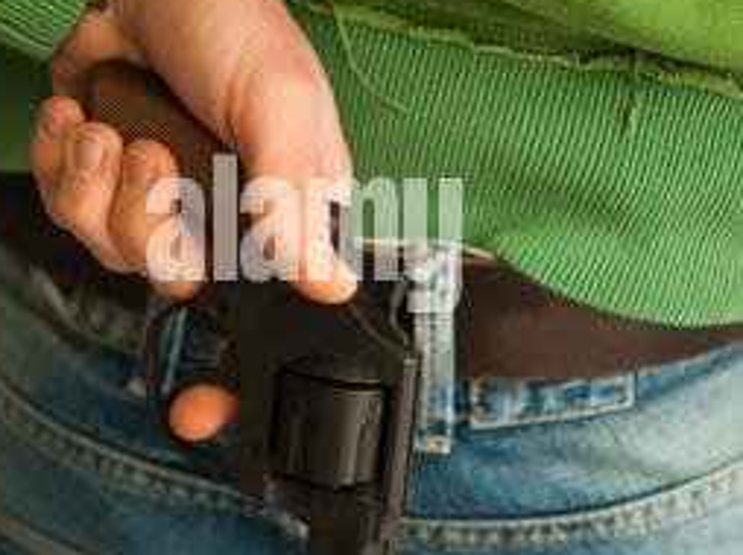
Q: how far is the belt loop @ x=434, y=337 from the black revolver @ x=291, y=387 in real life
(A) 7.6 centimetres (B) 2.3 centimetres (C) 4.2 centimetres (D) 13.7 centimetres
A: C
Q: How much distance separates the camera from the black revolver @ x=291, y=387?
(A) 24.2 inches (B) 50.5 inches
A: A
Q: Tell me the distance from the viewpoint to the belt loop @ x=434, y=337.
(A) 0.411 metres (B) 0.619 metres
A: B
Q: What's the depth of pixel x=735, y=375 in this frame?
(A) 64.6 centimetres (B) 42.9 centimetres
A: A
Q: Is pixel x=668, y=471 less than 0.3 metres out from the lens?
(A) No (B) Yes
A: A
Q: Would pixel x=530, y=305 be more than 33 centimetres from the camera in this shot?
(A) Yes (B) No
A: A
